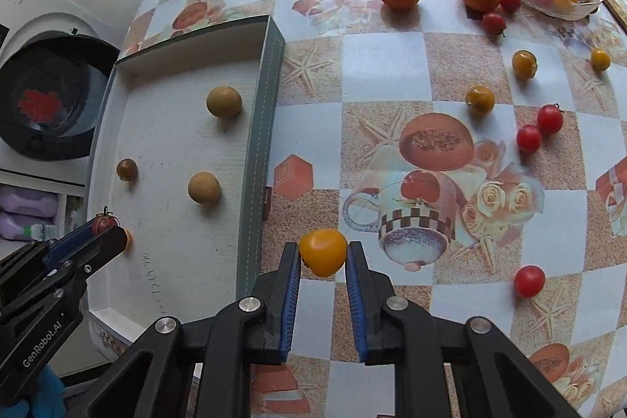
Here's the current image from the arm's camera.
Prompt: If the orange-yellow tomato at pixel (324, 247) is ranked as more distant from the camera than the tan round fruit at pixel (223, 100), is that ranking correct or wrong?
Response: Wrong.

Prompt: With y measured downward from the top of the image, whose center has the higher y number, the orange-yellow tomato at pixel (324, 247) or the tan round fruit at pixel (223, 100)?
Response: The orange-yellow tomato.

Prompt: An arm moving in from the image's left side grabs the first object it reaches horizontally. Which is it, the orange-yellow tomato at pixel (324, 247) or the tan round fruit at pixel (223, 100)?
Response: The tan round fruit.

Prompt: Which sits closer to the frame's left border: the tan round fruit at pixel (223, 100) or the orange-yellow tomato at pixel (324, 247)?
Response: The tan round fruit.

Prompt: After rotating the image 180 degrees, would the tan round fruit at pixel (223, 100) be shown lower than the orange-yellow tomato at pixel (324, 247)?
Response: Yes.

